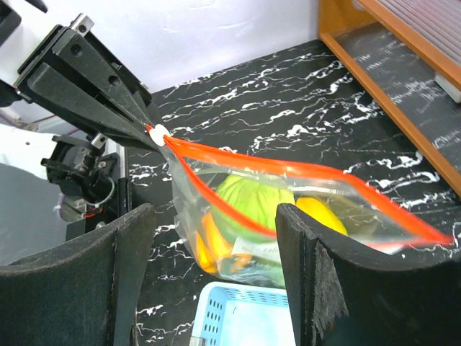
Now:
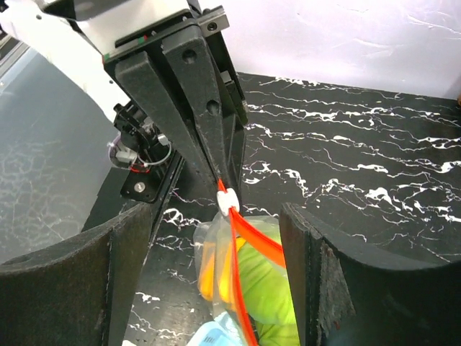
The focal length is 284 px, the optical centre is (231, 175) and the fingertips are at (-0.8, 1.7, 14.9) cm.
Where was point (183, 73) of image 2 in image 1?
[79, 64]
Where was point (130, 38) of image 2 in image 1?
[27, 62]
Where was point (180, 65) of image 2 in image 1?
[74, 60]
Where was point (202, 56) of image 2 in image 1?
[86, 46]
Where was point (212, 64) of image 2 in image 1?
[97, 52]
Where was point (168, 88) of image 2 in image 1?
[75, 82]
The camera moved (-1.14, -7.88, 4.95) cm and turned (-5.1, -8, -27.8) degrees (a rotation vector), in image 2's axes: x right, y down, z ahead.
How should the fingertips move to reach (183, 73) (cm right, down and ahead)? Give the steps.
In image 1: (79, 64)
Lens distortion: small
Corrected for the turn = (79, 64) rotated by (5.1, 8, 27.8) degrees = (193, -9)
Disparity in y = -9 - 73 = -82 px
Pixels from centre = -9 - 175 = -184 px
Depth = (focal length * move down - pixels from centre * move ahead) / disparity = (284 * (-7.88) - (-184) * 4.95) / (-82) = (-2237.92 - (-910.8)) / (-82) = -1327.12 / (-82) = 16.2 cm
Right of the camera = (x - centre x) * depth / focal length = (183 - 231) * 16.2 / 284 = -2.7 cm
Down from the camera = (y - centre y) * depth / focal length = (73 - 175) * 16.2 / 284 = -5.8 cm
From the fingertips = (right, down, depth) - fingertips = (-2.7, -5.8, 16.2) - (-0.8, 1.7, 14.9) = (-1.9, -7.5, 1.3) cm
Is that point where the fingertips would close? no
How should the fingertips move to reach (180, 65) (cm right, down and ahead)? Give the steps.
In image 1: (74, 60)
Lens distortion: small
Corrected for the turn = (74, 60) rotated by (5.1, 8, 27.8) degrees = (190, -15)
Disparity in y = -15 - 65 = -80 px
Pixels from centre = -15 - 175 = -190 px
Depth = (focal length * move down - pixels from centre * move ahead) / disparity = (284 * (-7.88) - (-190) * 4.95) / (-80) = (-2237.92 - (-940.5)) / (-80) = -1297.42 / (-80) = 16.2 cm
Right of the camera = (x - centre x) * depth / focal length = (180 - 231) * 16.2 / 284 = -2.9 cm
Down from the camera = (y - centre y) * depth / focal length = (65 - 175) * 16.2 / 284 = -6.3 cm
From the fingertips = (right, down, depth) - fingertips = (-2.9, -6.3, 16.2) - (-0.8, 1.7, 14.9) = (-2.1, -8.0, 1.3) cm
Is that point where the fingertips would close? no
